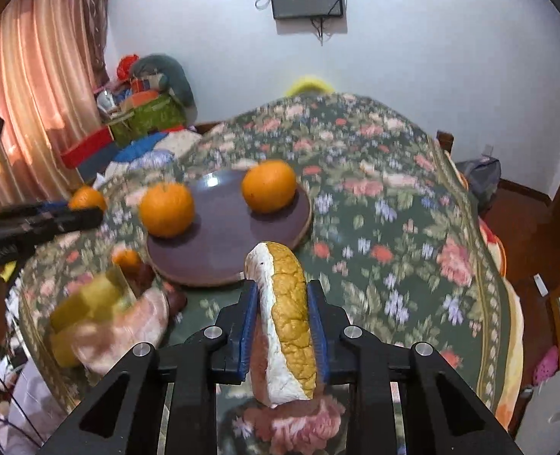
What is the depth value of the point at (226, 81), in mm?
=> 1363
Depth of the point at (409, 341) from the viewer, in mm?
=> 155
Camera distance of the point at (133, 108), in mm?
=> 1187
